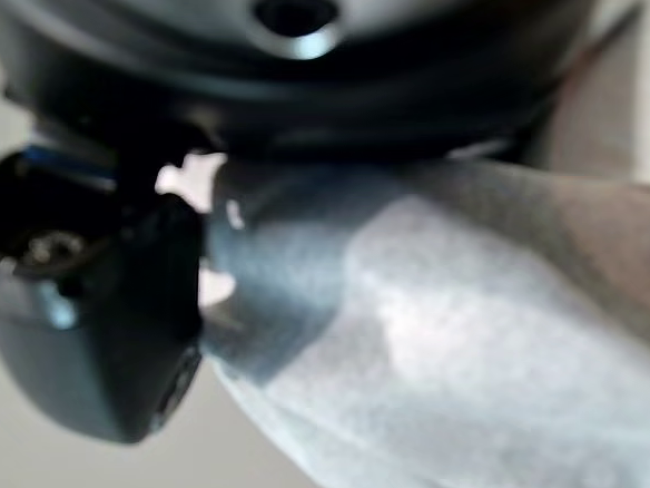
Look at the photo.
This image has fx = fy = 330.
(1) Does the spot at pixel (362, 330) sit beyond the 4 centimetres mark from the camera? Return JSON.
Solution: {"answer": true}
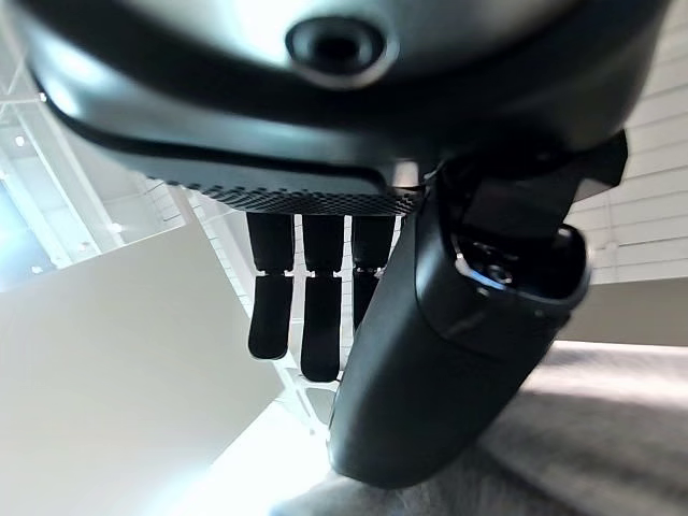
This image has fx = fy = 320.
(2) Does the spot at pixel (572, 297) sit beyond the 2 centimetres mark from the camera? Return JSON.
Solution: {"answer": true}
